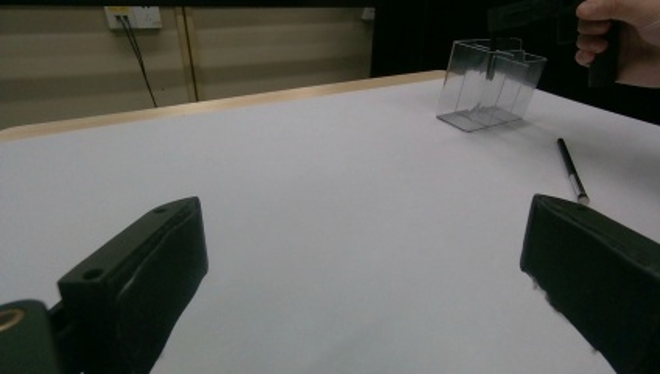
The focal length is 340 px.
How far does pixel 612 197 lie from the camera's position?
329 millimetres

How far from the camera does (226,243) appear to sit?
24.1 centimetres

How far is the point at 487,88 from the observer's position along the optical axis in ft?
1.341

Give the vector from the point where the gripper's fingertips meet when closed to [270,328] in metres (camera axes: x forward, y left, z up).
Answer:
(0.075, 0.043, -0.071)

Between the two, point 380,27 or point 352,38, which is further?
point 352,38

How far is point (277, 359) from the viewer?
0.571 ft

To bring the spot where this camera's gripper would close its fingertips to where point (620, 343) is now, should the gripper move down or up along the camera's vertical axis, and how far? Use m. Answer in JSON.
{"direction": "down", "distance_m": 0.023}

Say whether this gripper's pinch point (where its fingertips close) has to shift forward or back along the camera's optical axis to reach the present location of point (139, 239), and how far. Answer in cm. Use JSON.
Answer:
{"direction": "back", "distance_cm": 4.5}

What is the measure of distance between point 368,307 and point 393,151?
0.689 ft

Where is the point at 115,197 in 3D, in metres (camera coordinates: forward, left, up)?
(0.275, 0.176, -0.008)

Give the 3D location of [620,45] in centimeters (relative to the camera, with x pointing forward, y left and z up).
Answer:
(35.2, -30.4, 14.8)

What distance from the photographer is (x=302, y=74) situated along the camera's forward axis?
66.67 inches

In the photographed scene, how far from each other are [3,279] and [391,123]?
39.1cm

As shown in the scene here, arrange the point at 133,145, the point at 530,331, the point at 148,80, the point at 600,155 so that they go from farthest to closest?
the point at 148,80 → the point at 600,155 → the point at 133,145 → the point at 530,331

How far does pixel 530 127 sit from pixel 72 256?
1.731 ft

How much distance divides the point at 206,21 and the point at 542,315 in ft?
4.877

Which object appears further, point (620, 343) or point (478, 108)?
point (478, 108)

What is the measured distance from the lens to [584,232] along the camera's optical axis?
2.86 inches

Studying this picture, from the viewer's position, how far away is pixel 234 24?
4.586ft

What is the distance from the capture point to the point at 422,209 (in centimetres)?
29.1

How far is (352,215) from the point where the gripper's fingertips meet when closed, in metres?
0.165

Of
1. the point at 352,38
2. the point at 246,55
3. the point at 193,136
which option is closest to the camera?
the point at 193,136

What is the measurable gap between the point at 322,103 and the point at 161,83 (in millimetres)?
1139

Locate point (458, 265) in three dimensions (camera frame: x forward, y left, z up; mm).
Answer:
(238, -90, -55)

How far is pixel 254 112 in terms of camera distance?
1.435 ft

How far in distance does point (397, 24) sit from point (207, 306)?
1432 mm
